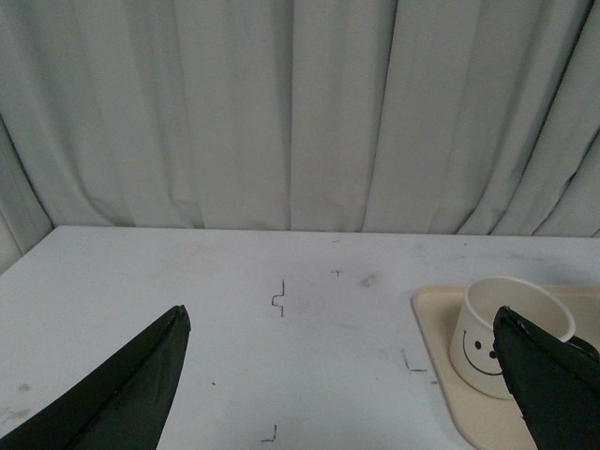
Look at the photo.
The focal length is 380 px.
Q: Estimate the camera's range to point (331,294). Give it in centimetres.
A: 49.4cm.
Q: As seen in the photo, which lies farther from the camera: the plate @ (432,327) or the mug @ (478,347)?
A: The plate.
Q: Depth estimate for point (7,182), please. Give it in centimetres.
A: 53.1cm.
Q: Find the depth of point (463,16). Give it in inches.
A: 16.7in.
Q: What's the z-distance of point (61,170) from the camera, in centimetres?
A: 55.3cm.
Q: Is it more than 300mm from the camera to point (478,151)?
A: Yes.
